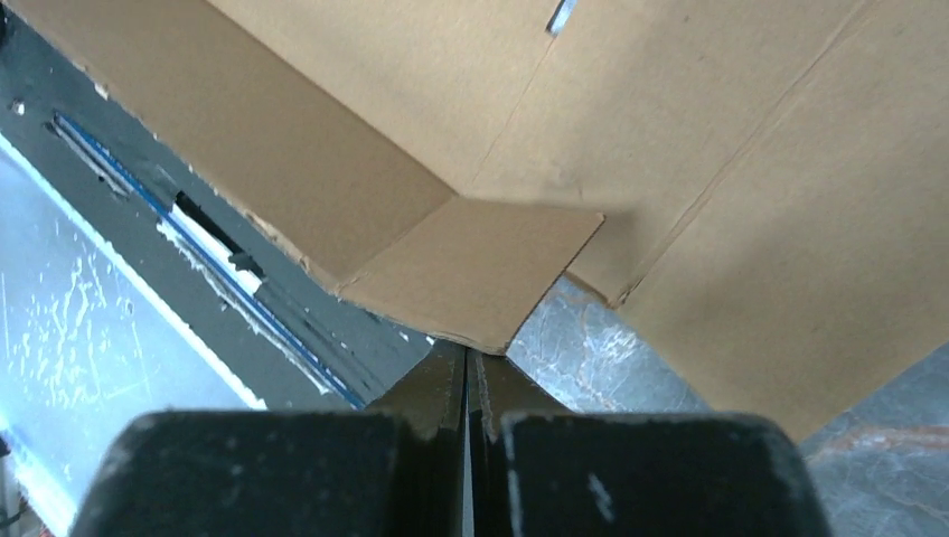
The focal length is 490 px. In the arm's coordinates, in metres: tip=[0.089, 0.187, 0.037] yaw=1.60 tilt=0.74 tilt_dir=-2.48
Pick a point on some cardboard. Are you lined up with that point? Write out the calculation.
Cardboard: at (449, 262)
Where the gripper would land, going straight down: (507, 293)
Error right in the picture ~ -0.003 m
Error up in the picture ~ 0.021 m
Picture right, in the arm's axes = (cos(yaw), sin(yaw)) = (cos(1.60), sin(1.60)) = (-0.029, 1.000)
Picture up, in the arm's axes = (-sin(yaw), cos(yaw)) = (-1.000, -0.029)
Move = error right * picture right + error up * picture up = -0.003 * (-0.029, 1.000) + 0.021 * (-1.000, -0.029) = (-0.021, -0.004) m
Target = tip + move = (0.089, 0.187) + (-0.021, -0.004) = (0.068, 0.183) m
Length of the move = sqrt((-0.021)**2 + (-0.004)**2) = 0.021 m
Lined up (within 0.02 m)? 0.021 >= 0.02, so no
